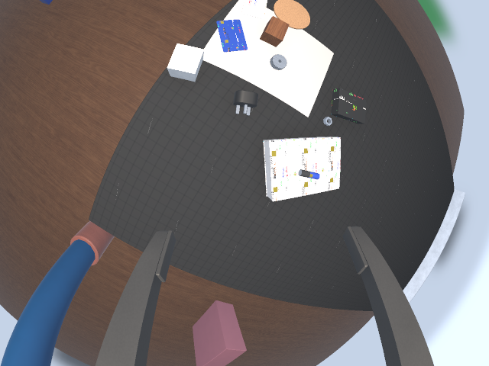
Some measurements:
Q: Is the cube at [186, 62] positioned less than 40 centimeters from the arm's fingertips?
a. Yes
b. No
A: a
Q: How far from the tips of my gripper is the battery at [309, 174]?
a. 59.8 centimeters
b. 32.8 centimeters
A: b
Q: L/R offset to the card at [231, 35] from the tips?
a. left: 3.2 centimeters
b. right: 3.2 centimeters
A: a
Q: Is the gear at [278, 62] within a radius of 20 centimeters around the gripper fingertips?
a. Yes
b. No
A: b
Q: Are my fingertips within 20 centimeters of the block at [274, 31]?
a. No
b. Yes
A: a
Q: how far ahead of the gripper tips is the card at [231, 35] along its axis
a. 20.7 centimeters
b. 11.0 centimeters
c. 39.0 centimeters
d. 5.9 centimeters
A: c
